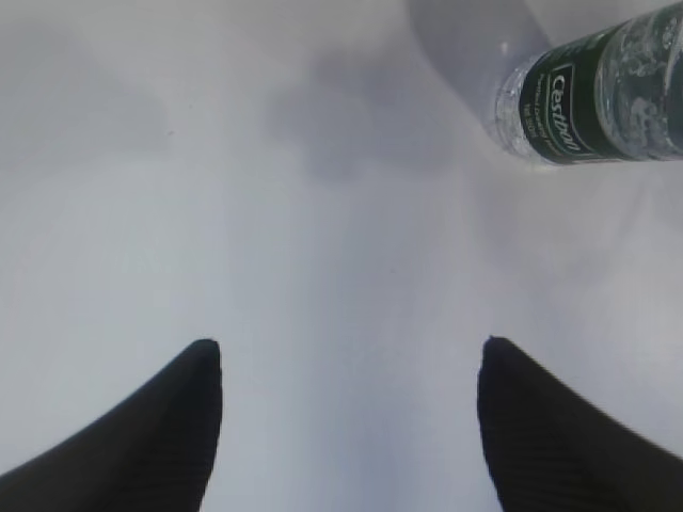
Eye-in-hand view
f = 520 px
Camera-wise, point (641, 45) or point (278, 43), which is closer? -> Point (641, 45) sits closer.
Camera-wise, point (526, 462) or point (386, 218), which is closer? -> Point (526, 462) sits closer.
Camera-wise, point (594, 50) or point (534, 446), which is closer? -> Point (534, 446) sits closer.
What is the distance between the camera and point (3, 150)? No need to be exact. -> It's roughly 23 cm from the lens.
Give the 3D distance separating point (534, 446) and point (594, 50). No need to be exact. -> Close to 19 cm.
